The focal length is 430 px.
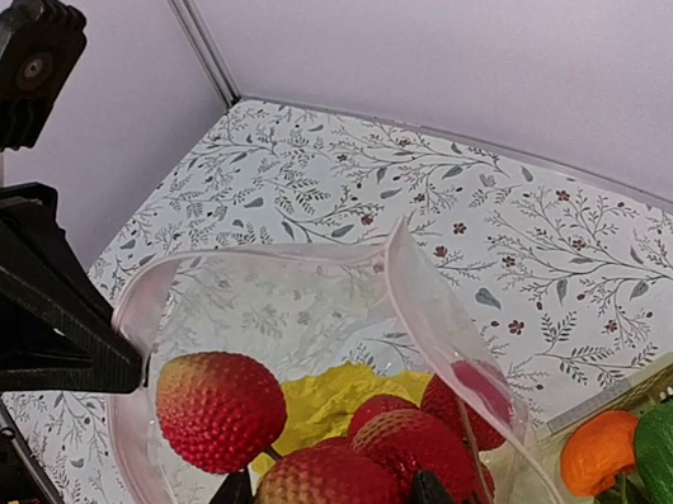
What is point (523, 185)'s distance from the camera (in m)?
0.519

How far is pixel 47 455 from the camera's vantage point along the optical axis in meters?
0.460

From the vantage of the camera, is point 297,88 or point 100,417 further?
point 297,88

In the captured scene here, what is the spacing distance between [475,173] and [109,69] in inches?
23.42

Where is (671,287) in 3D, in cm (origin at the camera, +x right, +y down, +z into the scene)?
(38.1, 3.6, 39.1)

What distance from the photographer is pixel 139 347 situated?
0.124 metres

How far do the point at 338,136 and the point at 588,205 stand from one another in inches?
14.91

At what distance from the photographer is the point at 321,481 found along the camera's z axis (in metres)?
0.077

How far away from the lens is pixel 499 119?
54.8cm

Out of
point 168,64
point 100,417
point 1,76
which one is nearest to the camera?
point 1,76

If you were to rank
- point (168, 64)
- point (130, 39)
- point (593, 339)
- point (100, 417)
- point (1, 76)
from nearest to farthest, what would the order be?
point (1, 76)
point (593, 339)
point (100, 417)
point (130, 39)
point (168, 64)

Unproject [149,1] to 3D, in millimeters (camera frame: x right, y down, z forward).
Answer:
(-320, -437, 617)

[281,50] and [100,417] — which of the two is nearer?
[100,417]

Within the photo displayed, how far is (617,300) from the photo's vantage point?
0.404m

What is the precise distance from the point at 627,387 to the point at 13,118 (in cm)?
41.0

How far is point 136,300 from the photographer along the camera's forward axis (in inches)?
4.98

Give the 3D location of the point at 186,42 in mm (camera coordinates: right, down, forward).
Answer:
(-279, -395, 715)

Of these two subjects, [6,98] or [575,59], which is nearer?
[6,98]

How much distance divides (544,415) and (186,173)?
2.117ft

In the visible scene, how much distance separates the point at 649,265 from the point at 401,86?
1.359ft

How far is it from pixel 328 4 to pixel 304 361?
1.553ft

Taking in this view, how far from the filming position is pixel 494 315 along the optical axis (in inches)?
17.17

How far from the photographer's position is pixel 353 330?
0.464 metres
